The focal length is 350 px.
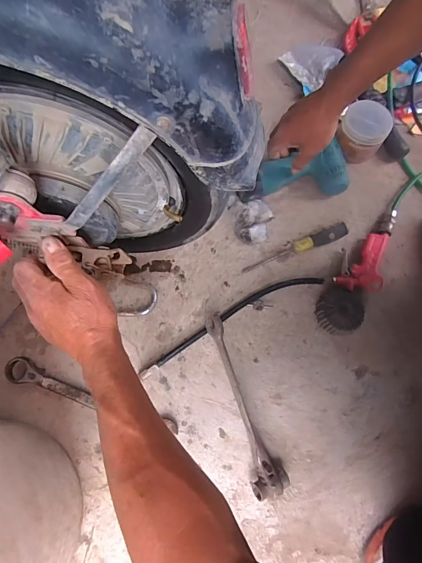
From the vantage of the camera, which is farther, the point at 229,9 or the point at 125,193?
the point at 125,193

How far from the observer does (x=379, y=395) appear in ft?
1.871

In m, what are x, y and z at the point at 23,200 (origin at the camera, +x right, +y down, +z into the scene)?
(-0.157, -0.066, 0.298)

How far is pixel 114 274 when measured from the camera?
1.477ft

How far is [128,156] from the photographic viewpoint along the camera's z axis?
289mm

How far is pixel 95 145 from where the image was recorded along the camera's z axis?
32.9cm

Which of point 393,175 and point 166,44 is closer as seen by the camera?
point 166,44

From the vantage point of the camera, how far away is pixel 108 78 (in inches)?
9.12

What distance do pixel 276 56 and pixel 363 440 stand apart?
0.775 metres

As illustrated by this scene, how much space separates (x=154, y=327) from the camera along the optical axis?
571 mm

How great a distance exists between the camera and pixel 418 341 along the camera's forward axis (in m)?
0.619

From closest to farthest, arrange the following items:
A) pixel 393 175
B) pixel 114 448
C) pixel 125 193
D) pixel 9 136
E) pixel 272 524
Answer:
pixel 114 448
pixel 9 136
pixel 125 193
pixel 272 524
pixel 393 175

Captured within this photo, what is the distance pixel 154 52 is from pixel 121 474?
0.988 feet

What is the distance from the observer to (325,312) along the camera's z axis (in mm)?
553

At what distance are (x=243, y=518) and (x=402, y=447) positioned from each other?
0.921 feet

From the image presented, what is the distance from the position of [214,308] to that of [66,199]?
0.308 meters

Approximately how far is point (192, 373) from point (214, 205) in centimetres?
27.6

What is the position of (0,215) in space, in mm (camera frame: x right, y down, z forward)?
(-171, -53, 289)

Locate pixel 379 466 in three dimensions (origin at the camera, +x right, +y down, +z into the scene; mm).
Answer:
(262, 289, 527)

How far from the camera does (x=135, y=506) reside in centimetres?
24.9

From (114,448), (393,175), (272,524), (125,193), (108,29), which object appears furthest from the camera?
(393,175)

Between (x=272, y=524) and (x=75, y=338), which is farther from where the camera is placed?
(x=272, y=524)

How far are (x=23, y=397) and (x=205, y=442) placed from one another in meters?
0.283
